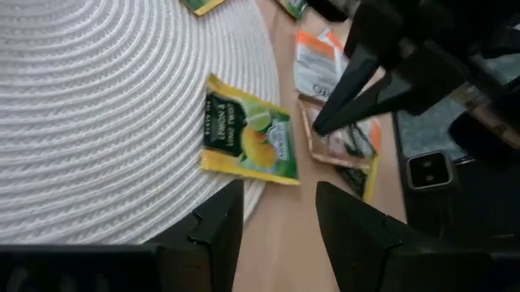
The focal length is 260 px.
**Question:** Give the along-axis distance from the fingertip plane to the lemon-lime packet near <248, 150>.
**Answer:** 6.5 cm.

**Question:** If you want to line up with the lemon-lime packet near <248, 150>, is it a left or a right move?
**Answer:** Left.

